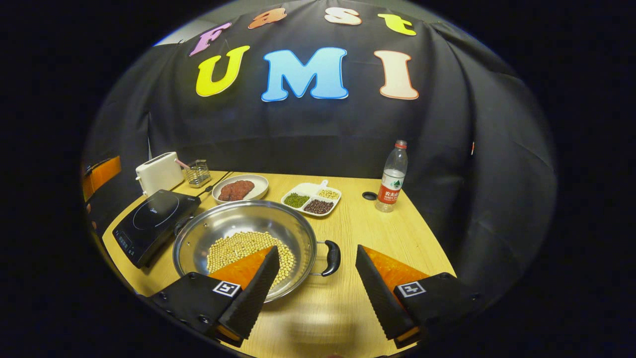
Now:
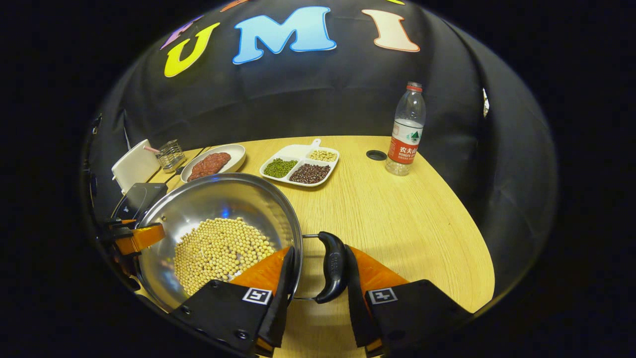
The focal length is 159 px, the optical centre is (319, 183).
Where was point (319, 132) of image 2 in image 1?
[327, 173]
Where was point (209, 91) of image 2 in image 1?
[238, 123]
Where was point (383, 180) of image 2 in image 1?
[372, 215]
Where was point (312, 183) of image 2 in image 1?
[319, 214]
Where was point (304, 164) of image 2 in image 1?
[314, 199]
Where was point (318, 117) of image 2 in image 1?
[327, 159]
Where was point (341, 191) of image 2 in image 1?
[339, 221]
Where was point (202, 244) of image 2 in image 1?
[236, 247]
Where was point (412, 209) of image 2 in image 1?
[389, 235]
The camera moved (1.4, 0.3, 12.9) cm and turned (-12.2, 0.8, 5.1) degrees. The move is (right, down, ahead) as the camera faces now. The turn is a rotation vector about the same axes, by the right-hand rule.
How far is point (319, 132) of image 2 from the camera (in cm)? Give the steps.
Match in image 1: (327, 173)
Lens distortion: too large to triangulate
Estimated depth: about 53.8 cm
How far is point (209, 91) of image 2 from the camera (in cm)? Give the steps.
Match in image 1: (238, 123)
Lens distortion: too large to triangulate
Estimated depth: about 40.2 cm
